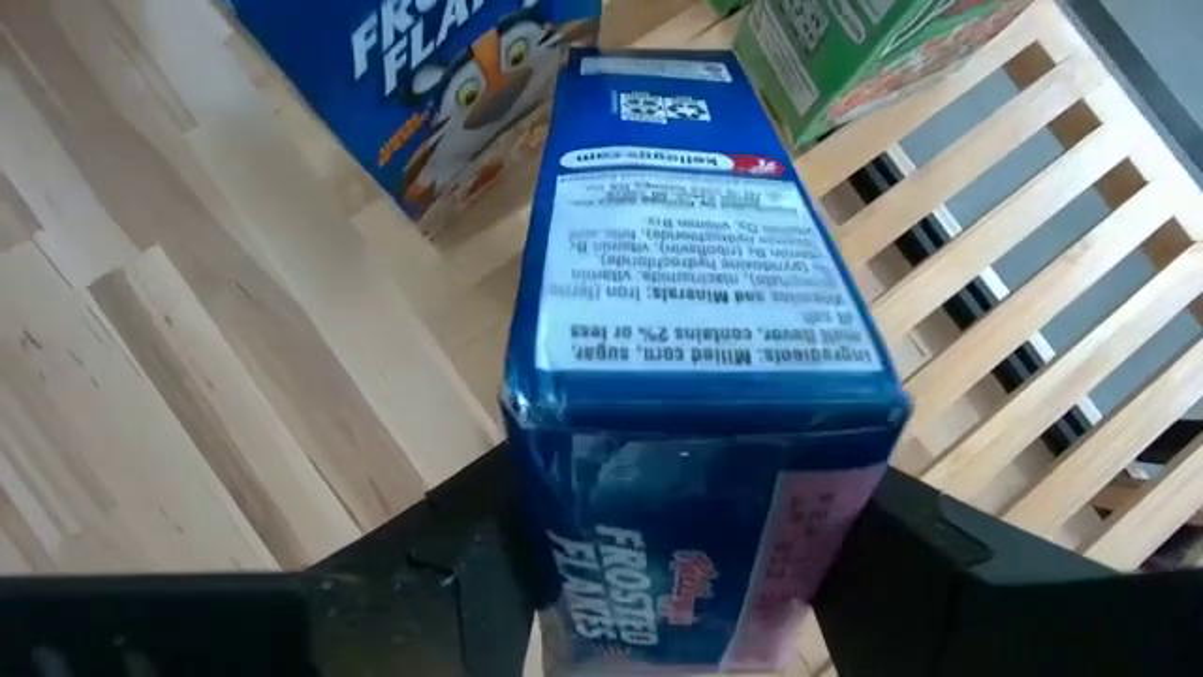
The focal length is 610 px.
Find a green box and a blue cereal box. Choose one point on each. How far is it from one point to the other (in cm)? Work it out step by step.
Green box: pixel (837, 55), depth: about 16.4 cm
Blue cereal box: pixel (703, 397), depth: about 6.1 cm
Difference across the image: about 9.7 cm
Depth difference = 16.4 - 6.1 = 10.3 cm
Distance = sqrt(difference across the image^2 + depth difference^2) = sqrt(9.7^2 + 10.3^2) = 14.1 cm
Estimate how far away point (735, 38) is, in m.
0.202
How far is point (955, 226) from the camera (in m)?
0.213
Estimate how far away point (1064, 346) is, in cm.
21.1
